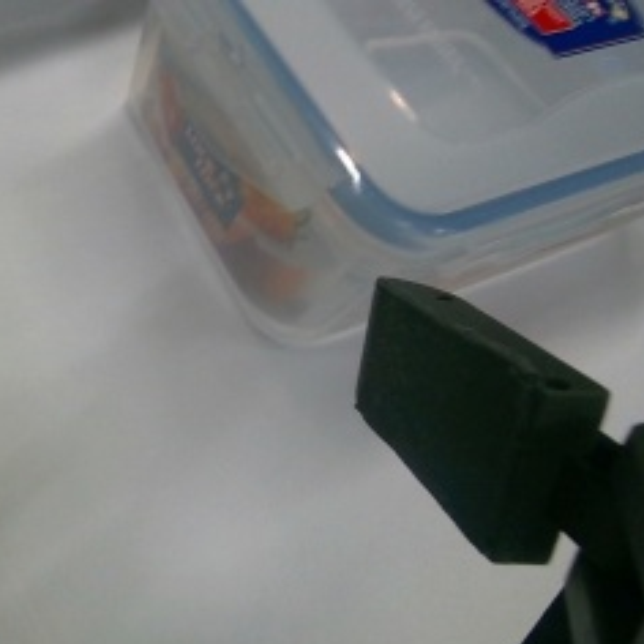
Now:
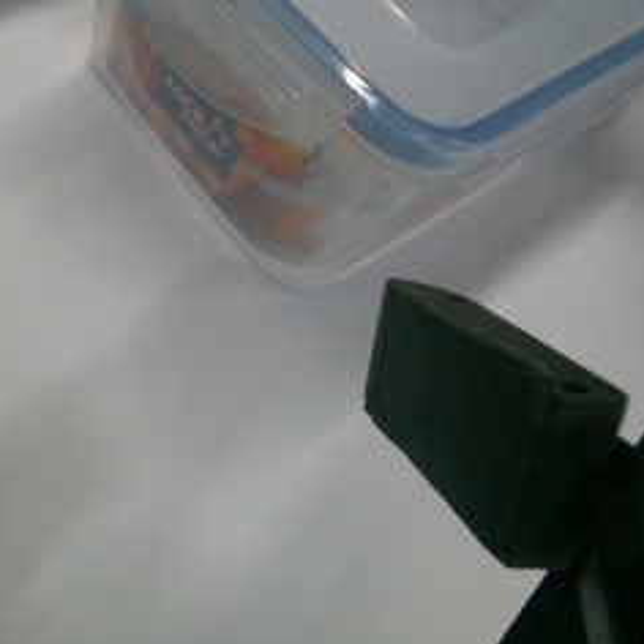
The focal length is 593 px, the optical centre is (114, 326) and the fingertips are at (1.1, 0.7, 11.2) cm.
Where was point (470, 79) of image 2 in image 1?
[455, 172]
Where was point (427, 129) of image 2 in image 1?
[402, 212]
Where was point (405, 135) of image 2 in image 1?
[382, 214]
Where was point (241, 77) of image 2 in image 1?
[247, 138]
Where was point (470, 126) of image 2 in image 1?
[446, 216]
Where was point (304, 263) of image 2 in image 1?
[291, 322]
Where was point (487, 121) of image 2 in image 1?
[464, 213]
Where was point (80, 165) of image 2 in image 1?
[109, 203]
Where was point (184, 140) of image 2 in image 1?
[195, 188]
